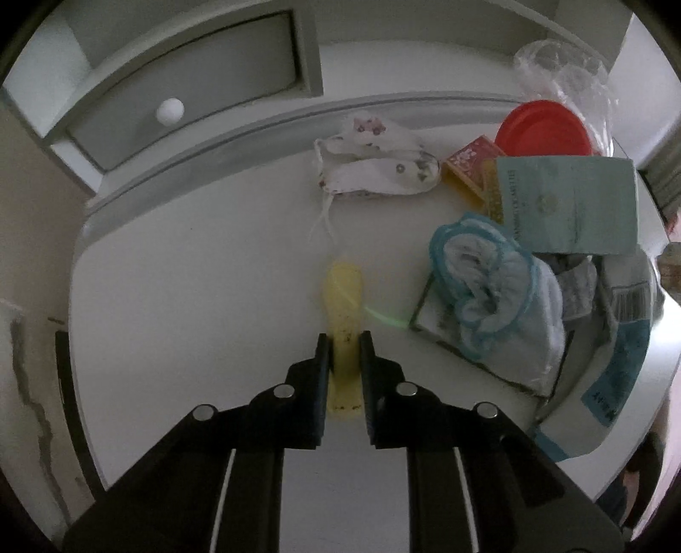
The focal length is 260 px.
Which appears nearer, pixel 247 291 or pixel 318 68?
pixel 247 291

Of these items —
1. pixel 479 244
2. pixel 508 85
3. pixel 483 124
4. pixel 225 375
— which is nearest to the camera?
pixel 479 244

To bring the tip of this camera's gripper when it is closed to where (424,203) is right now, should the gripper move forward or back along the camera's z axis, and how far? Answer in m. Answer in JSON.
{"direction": "forward", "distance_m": 0.027}

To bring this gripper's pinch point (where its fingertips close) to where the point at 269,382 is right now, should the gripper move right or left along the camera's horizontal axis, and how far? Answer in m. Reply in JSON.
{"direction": "left", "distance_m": 0.038}

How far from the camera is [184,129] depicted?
7.35 inches

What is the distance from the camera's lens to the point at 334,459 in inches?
4.45

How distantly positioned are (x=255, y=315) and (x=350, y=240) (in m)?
0.07

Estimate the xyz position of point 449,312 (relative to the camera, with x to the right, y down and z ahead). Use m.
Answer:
(0.053, 0.017, 0.120)

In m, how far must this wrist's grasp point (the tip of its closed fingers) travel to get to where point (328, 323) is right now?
0.01

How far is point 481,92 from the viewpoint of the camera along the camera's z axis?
204 millimetres

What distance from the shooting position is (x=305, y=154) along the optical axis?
17.2cm

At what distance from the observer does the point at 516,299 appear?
0.09 meters

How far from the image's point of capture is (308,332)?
0.441ft

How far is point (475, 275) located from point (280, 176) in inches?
5.35

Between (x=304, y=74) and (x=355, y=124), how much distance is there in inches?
3.14

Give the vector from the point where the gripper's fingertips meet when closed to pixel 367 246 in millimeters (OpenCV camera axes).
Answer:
(15, -52, 18)

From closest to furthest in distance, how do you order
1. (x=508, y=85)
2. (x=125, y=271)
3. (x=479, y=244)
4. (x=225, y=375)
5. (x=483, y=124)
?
1. (x=479, y=244)
2. (x=225, y=375)
3. (x=125, y=271)
4. (x=483, y=124)
5. (x=508, y=85)

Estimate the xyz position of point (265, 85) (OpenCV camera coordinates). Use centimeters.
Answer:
(-6.8, -17.1, 18.1)

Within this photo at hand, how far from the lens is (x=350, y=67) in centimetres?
21.2

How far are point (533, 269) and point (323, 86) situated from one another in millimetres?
230

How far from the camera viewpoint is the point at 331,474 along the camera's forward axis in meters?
0.11

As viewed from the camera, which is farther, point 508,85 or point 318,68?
point 508,85

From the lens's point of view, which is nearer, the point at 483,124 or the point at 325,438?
the point at 325,438

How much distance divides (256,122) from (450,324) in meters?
0.21

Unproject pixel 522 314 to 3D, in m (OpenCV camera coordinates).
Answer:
(0.070, 0.015, 0.084)

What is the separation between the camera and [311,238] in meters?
0.15

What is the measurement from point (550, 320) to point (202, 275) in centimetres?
18.4
